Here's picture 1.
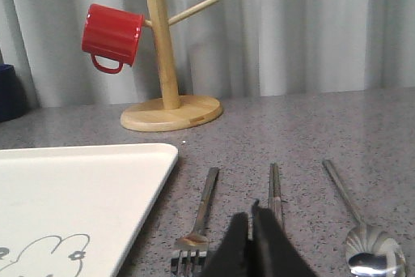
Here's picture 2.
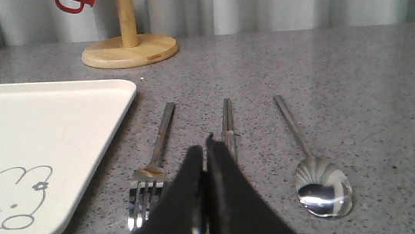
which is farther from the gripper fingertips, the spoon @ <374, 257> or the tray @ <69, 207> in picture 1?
the tray
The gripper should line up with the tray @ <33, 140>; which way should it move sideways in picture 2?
left
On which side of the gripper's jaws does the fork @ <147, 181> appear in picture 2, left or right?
left
